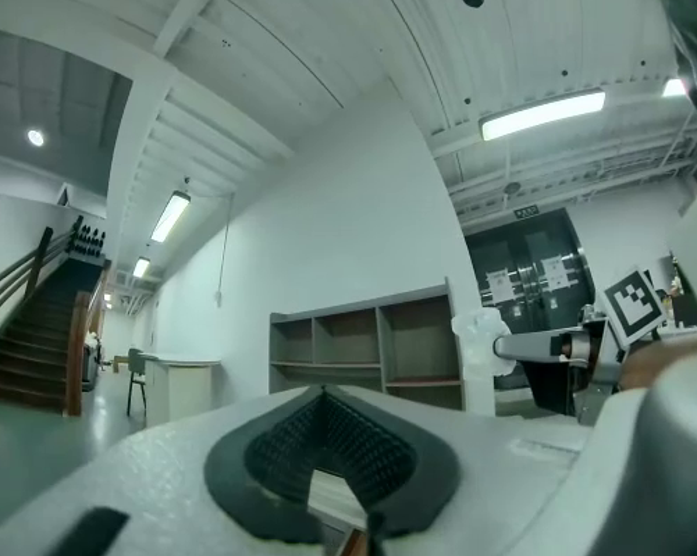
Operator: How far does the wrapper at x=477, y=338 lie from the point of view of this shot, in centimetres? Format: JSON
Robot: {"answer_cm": 24.9}
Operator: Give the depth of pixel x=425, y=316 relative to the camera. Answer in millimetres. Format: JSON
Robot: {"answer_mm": 783}
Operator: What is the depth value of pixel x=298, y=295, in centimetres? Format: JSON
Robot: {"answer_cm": 116.9}
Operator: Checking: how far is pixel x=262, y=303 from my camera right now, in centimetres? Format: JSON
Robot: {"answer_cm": 132.2}
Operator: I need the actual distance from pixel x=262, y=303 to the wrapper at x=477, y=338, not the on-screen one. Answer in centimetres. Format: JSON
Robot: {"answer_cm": 131.1}
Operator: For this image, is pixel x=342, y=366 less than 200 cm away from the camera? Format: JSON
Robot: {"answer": true}
